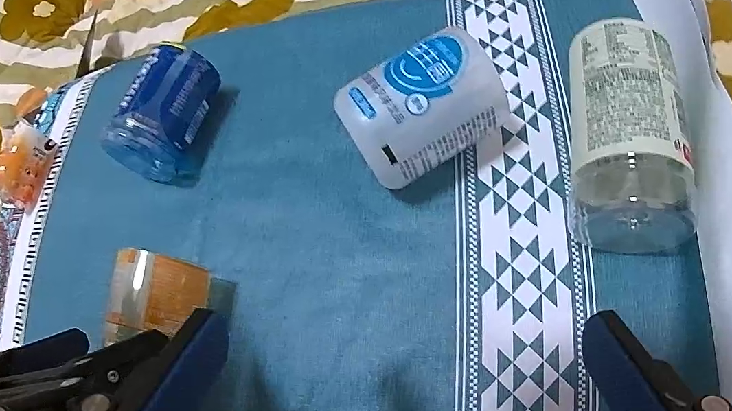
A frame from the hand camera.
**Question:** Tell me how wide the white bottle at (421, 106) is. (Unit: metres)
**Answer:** Maybe 0.076 metres.

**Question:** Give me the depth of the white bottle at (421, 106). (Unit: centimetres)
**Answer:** Close to 19.1 centimetres.

